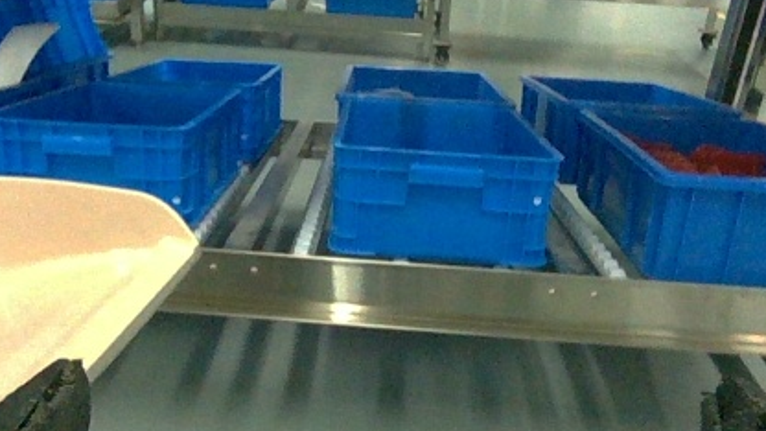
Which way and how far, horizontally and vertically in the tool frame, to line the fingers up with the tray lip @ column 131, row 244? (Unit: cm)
12.6 cm left, 14.9 cm down.
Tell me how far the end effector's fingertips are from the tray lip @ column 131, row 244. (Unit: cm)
32.5 cm.
